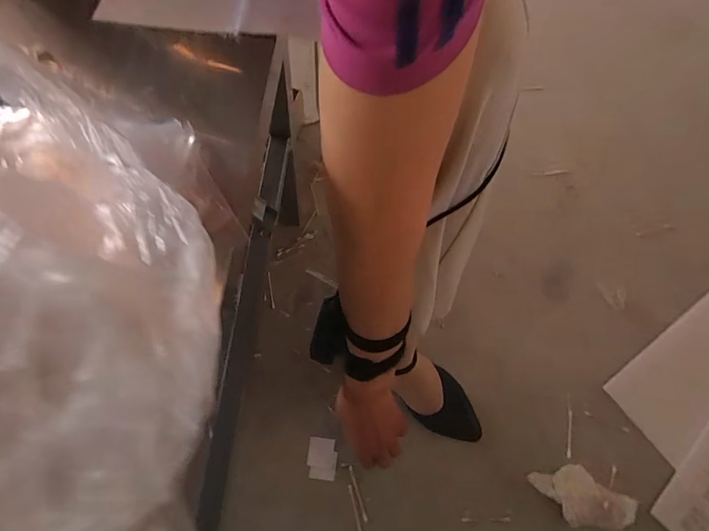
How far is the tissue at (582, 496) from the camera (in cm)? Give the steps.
Endpoints: (533, 472), (623, 529)
Physical size: about 15.9 cm
Size in pixels = sqrt((623 - 533)^2 + (529 - 472)^2) = 107 px
Focal length: about 400 px
Distance from the camera = focal length * physical size / size in pixels = 400 * 15.9 / 107 = 59.4 cm
